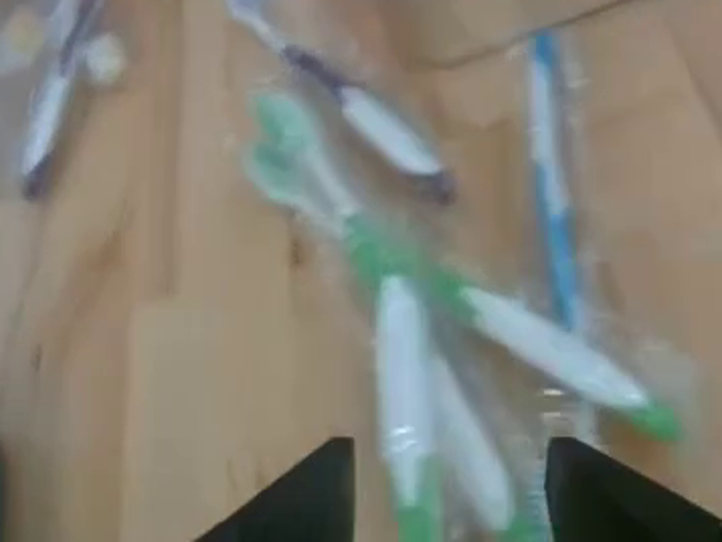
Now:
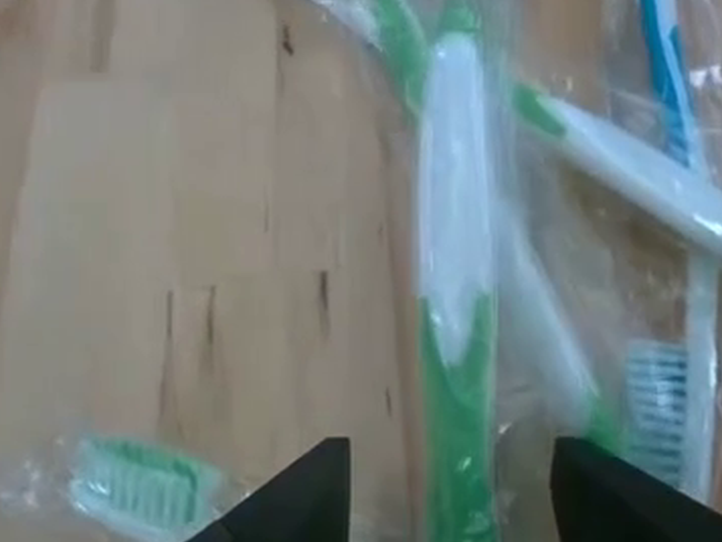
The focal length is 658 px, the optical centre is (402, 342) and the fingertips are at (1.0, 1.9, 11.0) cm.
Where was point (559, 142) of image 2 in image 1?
[475, 322]
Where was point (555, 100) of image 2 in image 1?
[472, 290]
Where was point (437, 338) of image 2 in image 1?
[399, 489]
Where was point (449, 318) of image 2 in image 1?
[406, 475]
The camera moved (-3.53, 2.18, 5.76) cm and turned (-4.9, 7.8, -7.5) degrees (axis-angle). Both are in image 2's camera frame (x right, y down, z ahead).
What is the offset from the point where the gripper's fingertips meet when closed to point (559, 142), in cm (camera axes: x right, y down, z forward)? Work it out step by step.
Match in image 1: (475, 322)
Lens distortion: small
Without the rotation = (475, 322) rotated by (4.9, -7.8, 7.5) degrees = (391, 270)
Disparity in x = 391 − 559 = -168 px
Pixels from centre = 391 − 402 = -11 px
Depth = (focal length × move right − pixels from centre × move ahead) ÷ disparity = (658 × (-3.53) − (-11) × 5.76) ÷ (-168) = (-2322.74 − (-63.36)) ÷ (-168) = -2259.38 ÷ (-168) = 13.4 cm
Right of the camera = (x − centre x) × depth ÷ focal length = (559 − 402) × 13.4 ÷ 658 = 3.2 cm
Down from the camera = (y − centre y) × depth ÷ focal length = (142 − 342) × 13.4 ÷ 658 = -4.1 cm
Offset = (right, down, depth) − fingertips = (3.2, -4.1, 13.4) − (1.0, 1.9, 11.0) = (2.2, -6.0, 2.4) cm
Between the fingers? no
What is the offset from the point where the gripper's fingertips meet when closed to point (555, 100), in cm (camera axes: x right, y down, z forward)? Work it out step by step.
Match in image 1: (472, 290)
Lens distortion: small
Without the rotation = (472, 290) rotated by (4.9, -7.8, 7.5) degrees = (393, 237)
Disparity in x = 393 − 555 = -162 px
Pixels from centre = 393 − 402 = -9 px
Depth = (focal length × move right − pixels from centre × move ahead) ÷ disparity = (658 × (-3.53) − (-9) × 5.76) ÷ (-162) = (-2322.74 − (-51.84)) ÷ (-162) = -2270.9 ÷ (-162) = 14.0 cm
Right of the camera = (x − centre x) × depth ÷ focal length = (555 − 402) × 14.0 ÷ 658 = 3.3 cm
Down from the camera = (y − centre y) × depth ÷ focal length = (100 − 342) × 14.0 ÷ 658 = -5.1 cm
Offset = (right, down, depth) − fingertips = (3.3, -5.1, 14.0) − (1.0, 1.9, 11.0) = (2.3, -7.0, 3.0) cm
Between the fingers? no
